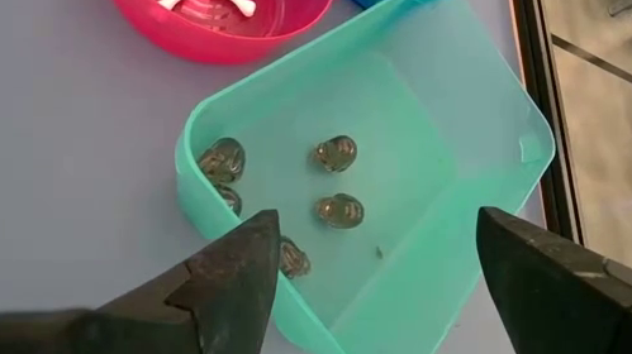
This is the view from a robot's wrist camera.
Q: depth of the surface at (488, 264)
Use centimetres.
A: 9.6
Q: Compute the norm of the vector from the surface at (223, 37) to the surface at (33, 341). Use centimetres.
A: 15.6
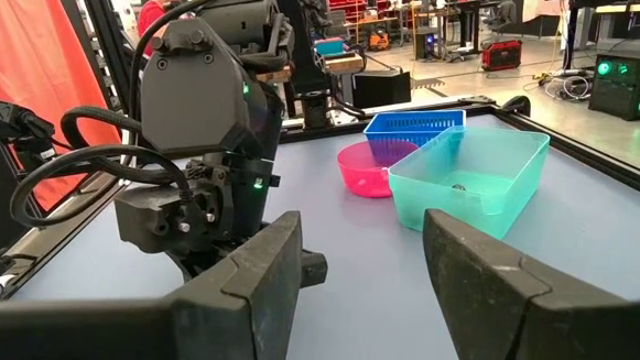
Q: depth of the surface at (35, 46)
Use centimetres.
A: 266.4
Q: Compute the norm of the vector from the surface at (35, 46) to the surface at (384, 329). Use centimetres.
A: 340.1
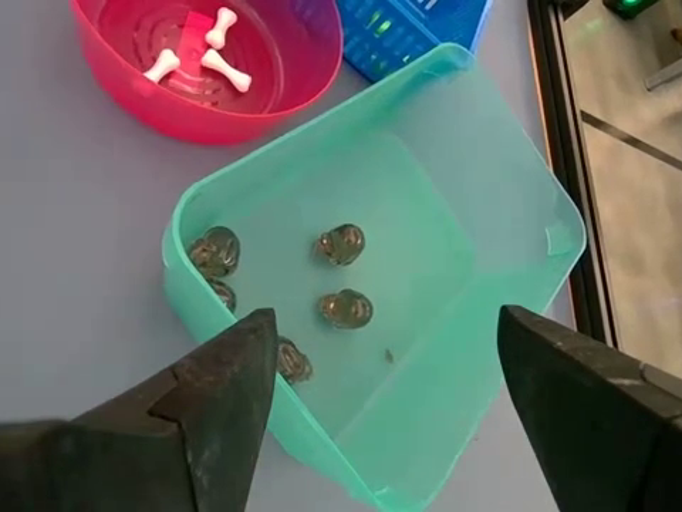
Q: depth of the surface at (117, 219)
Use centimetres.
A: 18.8
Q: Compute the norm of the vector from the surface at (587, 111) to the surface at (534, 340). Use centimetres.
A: 241.9
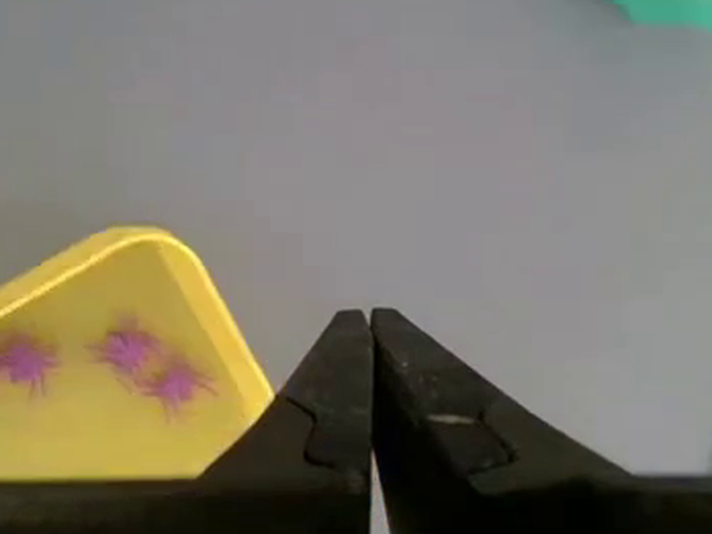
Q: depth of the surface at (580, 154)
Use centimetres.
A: 35.1
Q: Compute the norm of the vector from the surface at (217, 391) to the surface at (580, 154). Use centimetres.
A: 21.7
